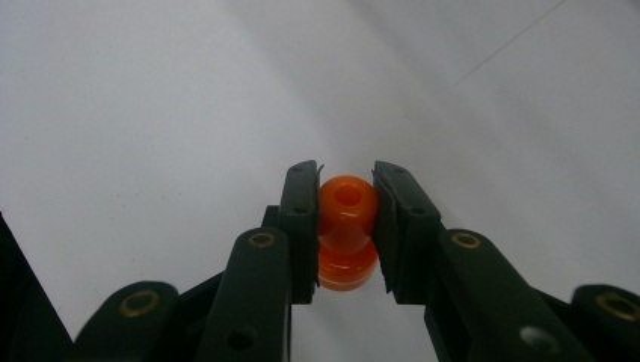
- viewer distance to pixel 299,174: 10.0 cm.
- orange bead pixel: 347,230
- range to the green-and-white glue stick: Green-and-white glue stick not visible.
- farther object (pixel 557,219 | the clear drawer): Not found.
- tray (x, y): Not in the image.
- Distance (pixel 246,172, pixel 298,85): 5.0 cm.
